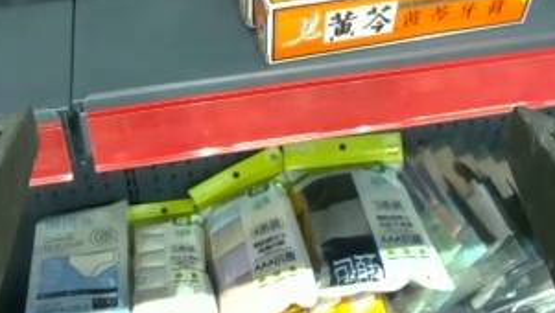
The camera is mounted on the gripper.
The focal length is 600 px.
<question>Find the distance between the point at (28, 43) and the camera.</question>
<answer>43.3cm.</answer>
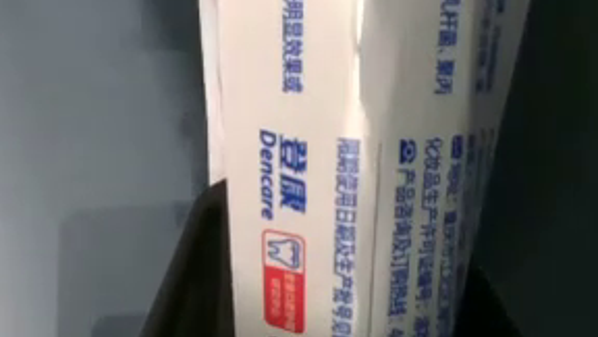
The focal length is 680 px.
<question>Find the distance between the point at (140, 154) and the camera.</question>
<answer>15.3cm.</answer>
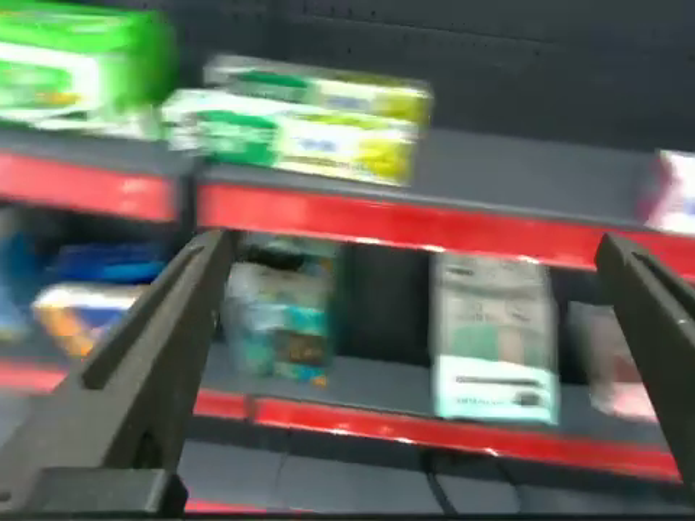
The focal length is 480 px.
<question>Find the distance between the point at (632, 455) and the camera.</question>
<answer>67.7cm.</answer>
